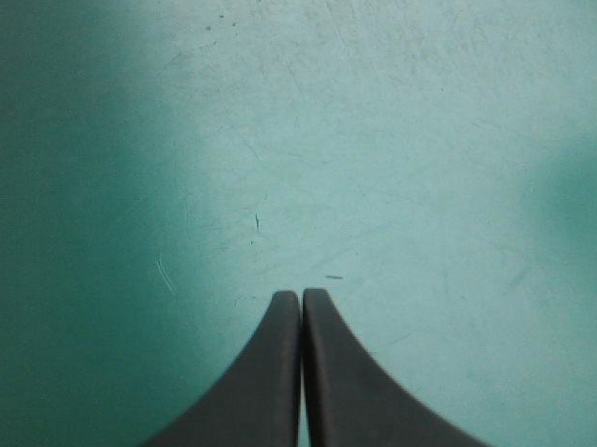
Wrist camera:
In this image, the depth of the surface at <40, 376> is roughly 8.5 in.
Between the surface at <364, 381> and the surface at <124, 222>, the greater distance from the camera belongs to the surface at <124, 222>.
The surface at <396, 369> has a depth from the camera of 9.1 in.
Measured from the camera, the closer of the surface at <137, 364> and the surface at <367, 406> is the surface at <367, 406>.
